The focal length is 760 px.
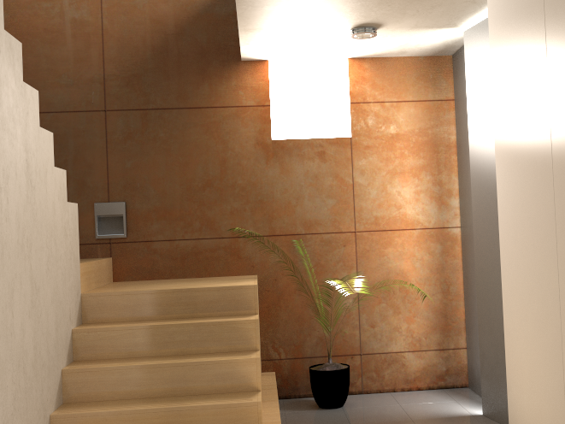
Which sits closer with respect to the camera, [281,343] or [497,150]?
[497,150]

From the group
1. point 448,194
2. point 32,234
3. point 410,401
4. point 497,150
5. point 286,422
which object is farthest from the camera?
point 448,194

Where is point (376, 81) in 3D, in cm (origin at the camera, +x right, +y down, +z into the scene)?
(71, -99, 570)

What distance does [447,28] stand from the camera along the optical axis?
4928 millimetres

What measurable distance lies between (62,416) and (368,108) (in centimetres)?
311

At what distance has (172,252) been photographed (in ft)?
18.4

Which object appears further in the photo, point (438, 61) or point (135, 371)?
point (438, 61)

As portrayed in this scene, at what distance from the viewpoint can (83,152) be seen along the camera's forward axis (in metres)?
5.62

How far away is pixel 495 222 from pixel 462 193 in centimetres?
105

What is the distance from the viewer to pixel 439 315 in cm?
568

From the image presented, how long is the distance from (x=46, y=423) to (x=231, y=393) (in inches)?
36.9

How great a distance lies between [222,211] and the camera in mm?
5643

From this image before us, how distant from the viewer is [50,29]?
5.64m

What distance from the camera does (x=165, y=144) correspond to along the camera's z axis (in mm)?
5640

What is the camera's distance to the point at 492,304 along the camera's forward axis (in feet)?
15.3

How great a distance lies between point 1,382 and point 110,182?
2.62 m

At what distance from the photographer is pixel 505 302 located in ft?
13.2

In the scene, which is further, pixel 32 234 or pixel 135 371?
pixel 135 371

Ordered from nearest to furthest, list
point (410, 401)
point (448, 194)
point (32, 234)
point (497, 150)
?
point (32, 234), point (497, 150), point (410, 401), point (448, 194)

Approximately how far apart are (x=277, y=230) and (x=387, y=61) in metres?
1.52

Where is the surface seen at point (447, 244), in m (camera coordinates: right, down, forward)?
(1.25, 0.25, 5.69)

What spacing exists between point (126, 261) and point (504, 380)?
2.79 metres

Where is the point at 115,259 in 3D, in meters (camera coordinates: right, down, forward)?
(-1.21, 0.35, 5.61)
